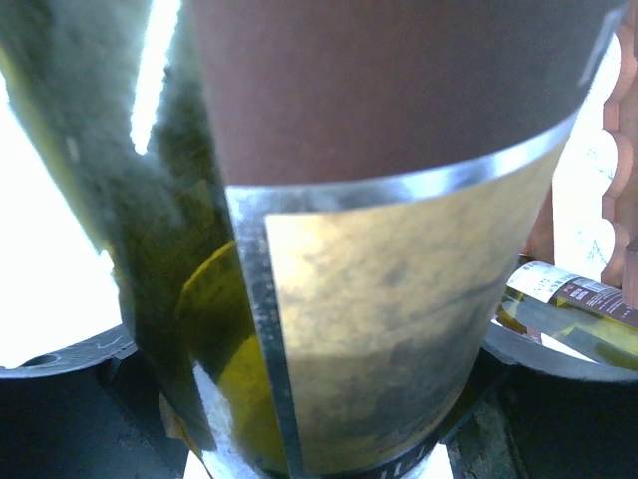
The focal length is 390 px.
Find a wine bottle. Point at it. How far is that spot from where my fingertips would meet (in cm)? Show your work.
Where the fingertips would meet: at (315, 293), depth ≈ 14.9 cm
Wine bottle: at (579, 311), depth ≈ 31.0 cm
Forward = object depth - fingertip depth = 31.0 - 14.9 = 16.1 cm
Right of the fingertips ≈ 21.1 cm
Down from the fingertips ≈ 3.6 cm
Straight-line distance = √(forward² + right² + down²) = √(16.1² + 21.1² + 3.6²) = 26.8 cm
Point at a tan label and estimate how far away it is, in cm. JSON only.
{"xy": [391, 289], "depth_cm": 5.2}
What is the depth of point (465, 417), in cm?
9.5
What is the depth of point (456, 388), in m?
0.083
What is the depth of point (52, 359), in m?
0.075
